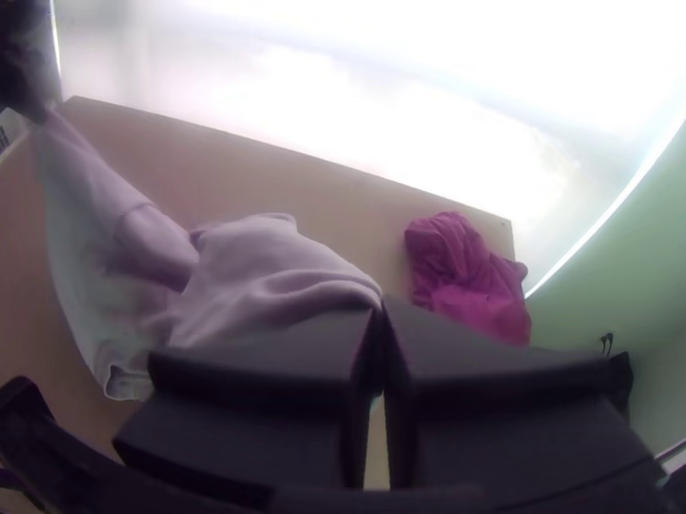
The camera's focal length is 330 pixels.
Would you say the surface at <309, 206> or the surface at <637, 385> is farther from the camera? Format: JSON
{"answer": "surface at <637, 385>"}

what depth is the surface at <616, 171> at
Measure in mm. Format: JSON
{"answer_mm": 544}

Tell me how far it is between the surface at <119, 139> and the surface at <637, 385>. Measure in mm. Format: JSON
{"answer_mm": 2255}

What distance is the surface at <352, 206> from the camera at, in mm? Format: JSON
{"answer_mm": 546}

what depth is the surface at <119, 139> at
Measure in mm. Format: JSON
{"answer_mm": 552}

What's the distance from my viewpoint to the surface at <408, 75>, in mm? Format: JSON
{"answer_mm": 575}

